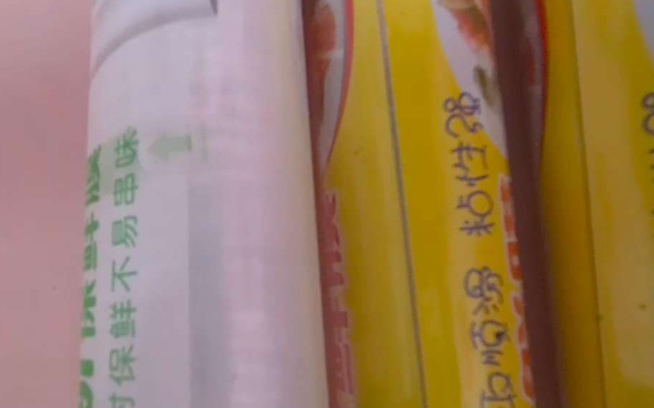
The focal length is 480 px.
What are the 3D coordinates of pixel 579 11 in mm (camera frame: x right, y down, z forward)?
(48, -36, 119)

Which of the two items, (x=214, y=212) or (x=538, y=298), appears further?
(x=538, y=298)

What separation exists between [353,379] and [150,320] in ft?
0.151

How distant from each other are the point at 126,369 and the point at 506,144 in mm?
93

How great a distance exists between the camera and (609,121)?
0.374 feet

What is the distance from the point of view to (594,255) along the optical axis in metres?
0.113

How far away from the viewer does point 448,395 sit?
0.326 feet

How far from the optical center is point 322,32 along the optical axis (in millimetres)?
122

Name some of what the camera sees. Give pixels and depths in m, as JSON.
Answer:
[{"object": "white-green roll", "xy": [190, 203], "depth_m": 0.085}]

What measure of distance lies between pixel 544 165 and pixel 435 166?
28mm

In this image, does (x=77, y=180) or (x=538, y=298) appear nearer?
(x=538, y=298)

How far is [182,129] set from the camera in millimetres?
88

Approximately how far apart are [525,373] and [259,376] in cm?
5.6

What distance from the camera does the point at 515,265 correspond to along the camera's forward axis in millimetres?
110

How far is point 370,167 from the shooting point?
4.25 inches

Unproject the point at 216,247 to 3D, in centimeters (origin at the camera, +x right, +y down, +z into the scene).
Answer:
(-2.0, 0.7, 8.5)

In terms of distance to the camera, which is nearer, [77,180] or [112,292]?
[112,292]

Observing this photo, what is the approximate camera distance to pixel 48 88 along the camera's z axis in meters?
0.154
